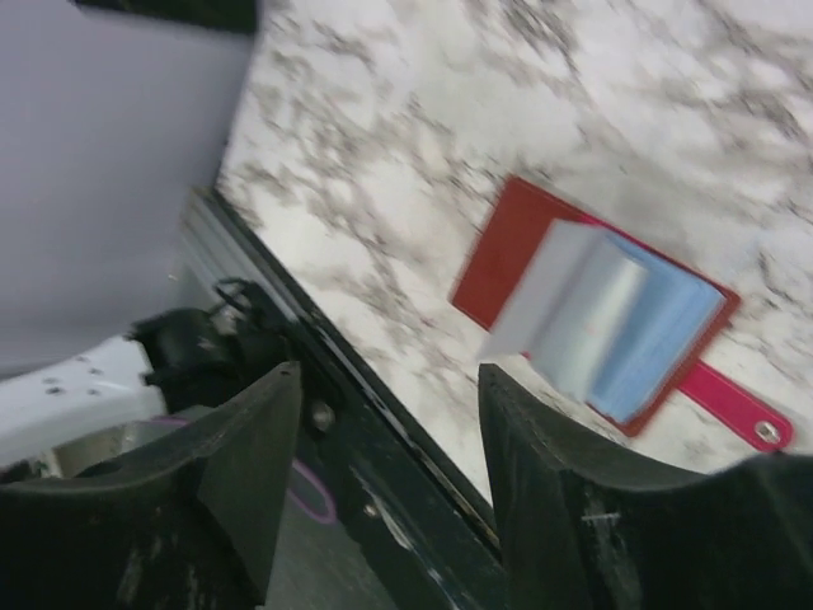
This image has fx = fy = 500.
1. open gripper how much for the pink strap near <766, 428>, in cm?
2.0 centimetres.
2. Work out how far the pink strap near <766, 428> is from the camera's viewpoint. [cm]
25.0 centimetres.
